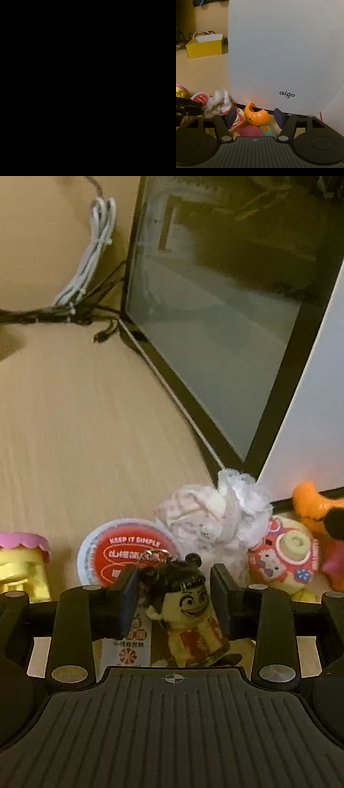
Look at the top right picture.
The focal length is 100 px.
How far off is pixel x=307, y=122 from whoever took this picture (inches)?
2.9 inches
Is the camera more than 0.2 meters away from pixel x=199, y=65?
Yes
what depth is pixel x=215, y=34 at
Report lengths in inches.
18.9 inches
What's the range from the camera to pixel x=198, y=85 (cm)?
30.6 centimeters
